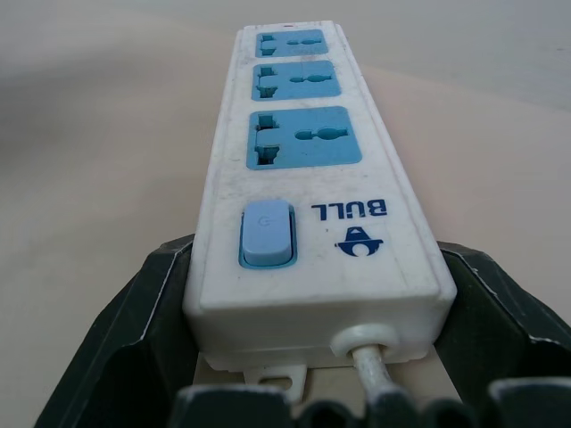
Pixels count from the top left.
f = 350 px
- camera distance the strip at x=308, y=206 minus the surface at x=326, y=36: -8.2 cm
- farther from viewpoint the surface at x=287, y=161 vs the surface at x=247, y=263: the surface at x=287, y=161
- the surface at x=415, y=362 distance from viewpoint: 9.5 cm
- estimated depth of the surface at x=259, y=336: 7.4 cm
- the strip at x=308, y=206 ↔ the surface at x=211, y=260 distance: 2.7 cm
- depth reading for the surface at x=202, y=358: 9.4 cm
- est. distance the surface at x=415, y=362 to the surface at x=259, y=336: 4.8 cm
